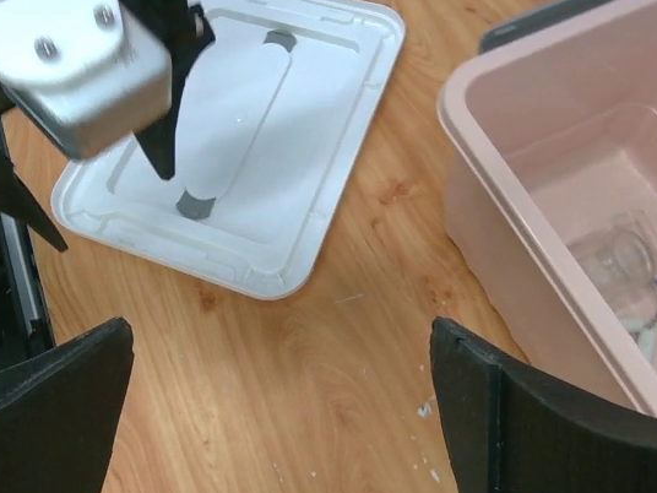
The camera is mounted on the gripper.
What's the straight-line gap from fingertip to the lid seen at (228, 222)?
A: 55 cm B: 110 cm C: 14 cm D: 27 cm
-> D
